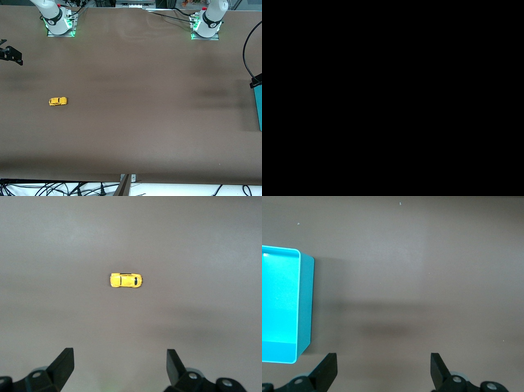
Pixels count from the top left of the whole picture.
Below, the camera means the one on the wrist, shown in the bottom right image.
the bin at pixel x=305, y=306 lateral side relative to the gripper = Left
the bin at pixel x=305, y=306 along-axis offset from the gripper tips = 30.3 centimeters
